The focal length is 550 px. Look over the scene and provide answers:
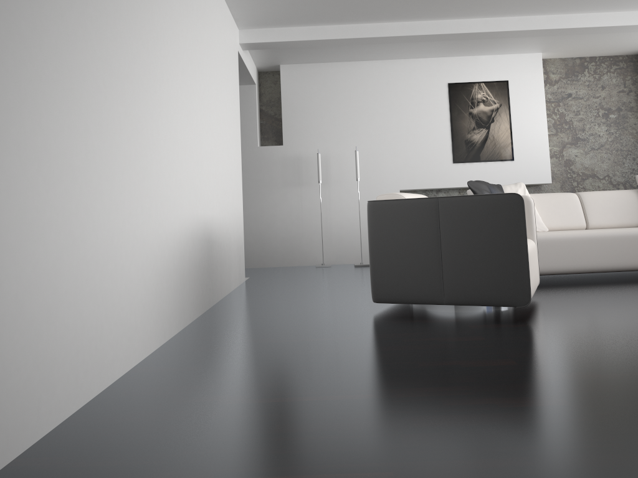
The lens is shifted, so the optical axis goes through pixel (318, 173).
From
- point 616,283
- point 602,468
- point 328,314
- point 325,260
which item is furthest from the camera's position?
point 325,260

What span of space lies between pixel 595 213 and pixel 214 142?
3.36 meters

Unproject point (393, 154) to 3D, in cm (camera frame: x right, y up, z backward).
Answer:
(92, 23, -674)

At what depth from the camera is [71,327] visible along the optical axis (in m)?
1.70

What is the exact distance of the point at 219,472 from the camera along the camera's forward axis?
1248 mm

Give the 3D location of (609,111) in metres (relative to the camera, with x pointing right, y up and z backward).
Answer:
(3.72, 0.80, -7.03)

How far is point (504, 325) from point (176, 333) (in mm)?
1664

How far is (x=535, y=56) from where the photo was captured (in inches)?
268

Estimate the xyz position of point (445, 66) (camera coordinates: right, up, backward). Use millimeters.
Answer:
(1569, 1324, -6823)

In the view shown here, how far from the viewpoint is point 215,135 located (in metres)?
4.13

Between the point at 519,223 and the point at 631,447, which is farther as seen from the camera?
the point at 519,223

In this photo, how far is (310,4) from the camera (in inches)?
196

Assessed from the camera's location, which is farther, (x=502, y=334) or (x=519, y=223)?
(x=519, y=223)

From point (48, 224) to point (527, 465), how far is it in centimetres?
139

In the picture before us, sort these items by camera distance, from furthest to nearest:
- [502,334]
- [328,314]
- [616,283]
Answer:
[616,283]
[328,314]
[502,334]

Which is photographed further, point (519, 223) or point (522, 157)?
point (522, 157)

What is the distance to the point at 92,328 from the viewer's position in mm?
1849

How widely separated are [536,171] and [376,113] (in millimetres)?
2069

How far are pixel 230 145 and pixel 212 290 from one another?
4.74ft

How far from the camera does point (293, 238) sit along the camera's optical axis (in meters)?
6.68

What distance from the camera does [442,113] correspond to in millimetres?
6777

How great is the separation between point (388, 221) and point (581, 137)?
4834mm

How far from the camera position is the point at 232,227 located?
465 cm
